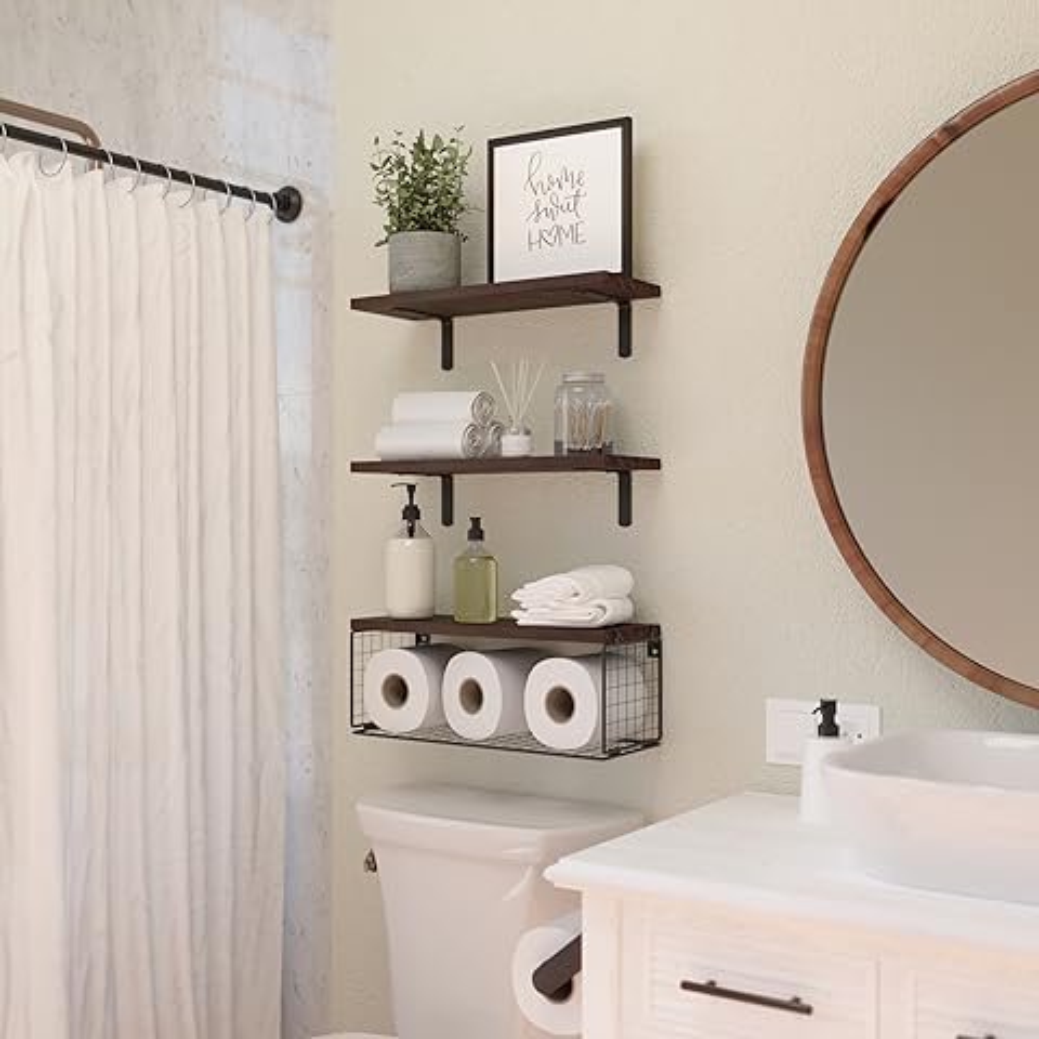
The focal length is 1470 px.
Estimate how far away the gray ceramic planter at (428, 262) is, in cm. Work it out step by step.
Opposite edges: (387, 262), (461, 262)
Real size ≈ 12.7 cm
Size in pixels = 461 − 387 = 74 px
Depth = focal length × real size / size in pixels = 1470 × 12.7 / 74 = 252.3 cm
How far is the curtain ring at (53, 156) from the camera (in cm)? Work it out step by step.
Opposite edges: (50, 133), (50, 177)
Real size ≈ 7.2 cm
Size in pixels = 177 − 133 = 44 px
Depth = focal length × real size / size in pixels = 1470 × 7.2 / 44 = 240.5 cm
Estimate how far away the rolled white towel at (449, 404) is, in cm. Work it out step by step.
Opposite edges: (391, 407), (495, 406)
Real size ≈ 17.7 cm
Size in pixels = √((495 − 391)² + (407 − 406)²) = 104 px
Depth = focal length × real size / size in pixels = 1470 × 17.7 / 104 = 250.2 cm
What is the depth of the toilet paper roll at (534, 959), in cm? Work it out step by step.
Opposite edges: (567, 914), (567, 1038)
Real size ≈ 17.4 cm
Size in pixels = 1038 − 914 = 124 px
Depth = focal length × real size / size in pixels = 1470 × 17.4 / 124 = 206.3 cm
